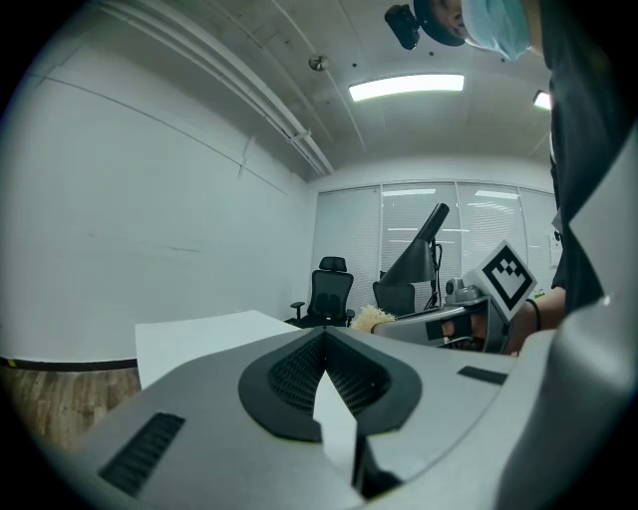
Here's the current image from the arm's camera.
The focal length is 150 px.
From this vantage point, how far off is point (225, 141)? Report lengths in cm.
About 131.7 centimetres.
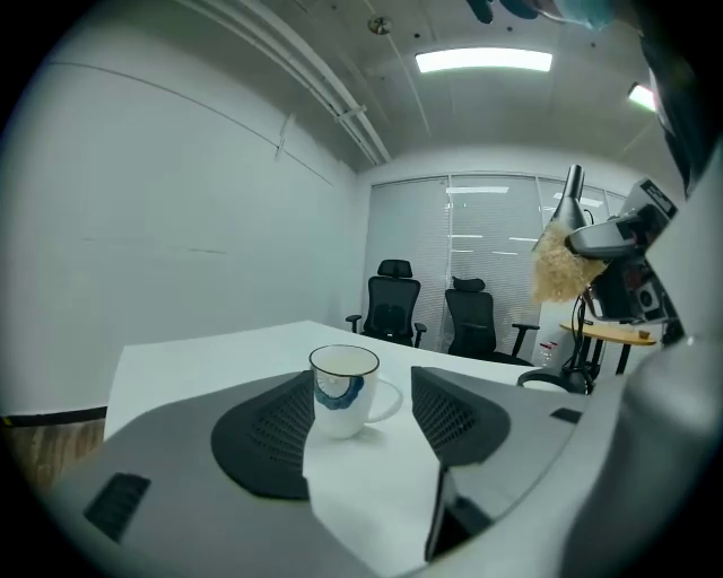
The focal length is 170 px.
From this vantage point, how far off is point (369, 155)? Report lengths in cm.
About 204.3 centimetres.
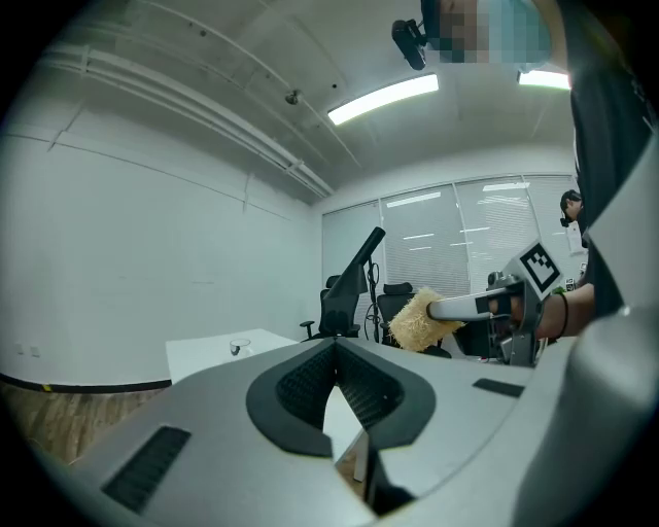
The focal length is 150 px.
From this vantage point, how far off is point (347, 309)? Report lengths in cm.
About 188.3 centimetres.
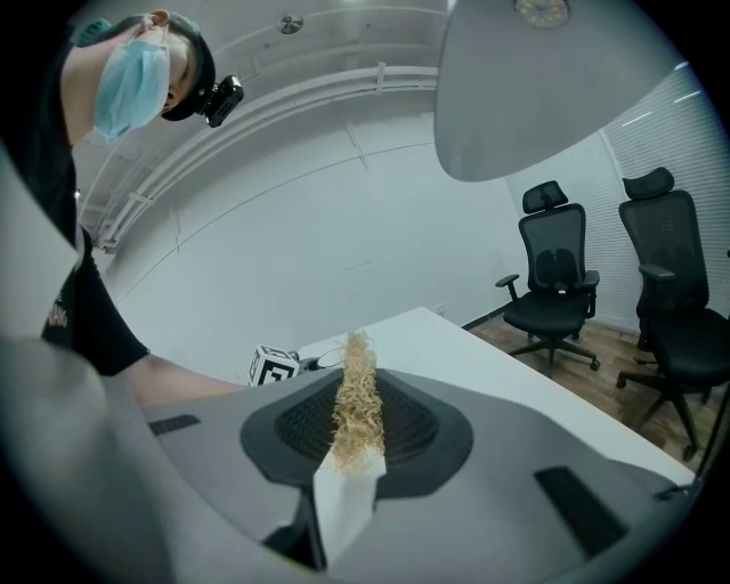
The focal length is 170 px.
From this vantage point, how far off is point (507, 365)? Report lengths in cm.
About 24.9 centimetres.
